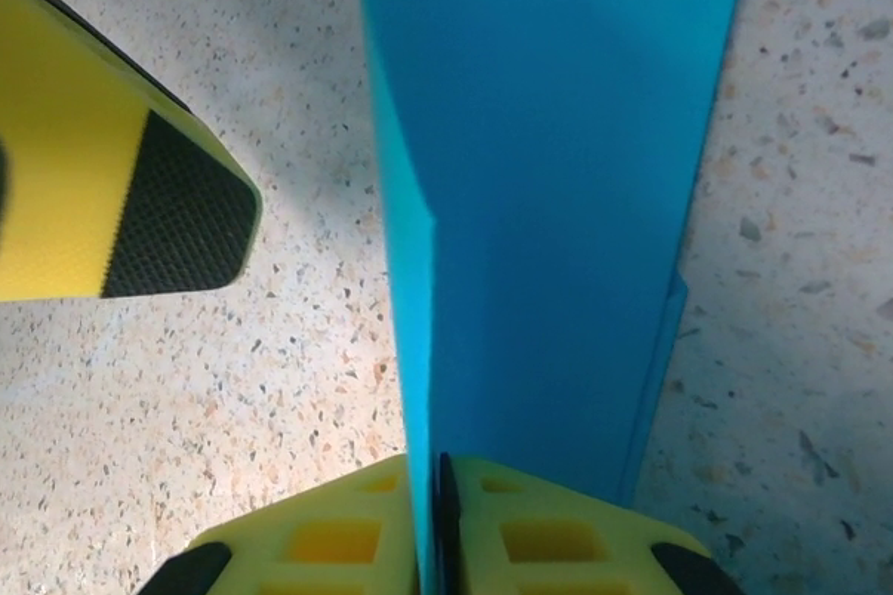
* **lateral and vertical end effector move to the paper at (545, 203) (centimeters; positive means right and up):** 2.1, 3.5
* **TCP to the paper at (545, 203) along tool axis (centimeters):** 3.6
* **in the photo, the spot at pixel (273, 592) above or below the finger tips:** below
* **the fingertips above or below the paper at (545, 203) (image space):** below
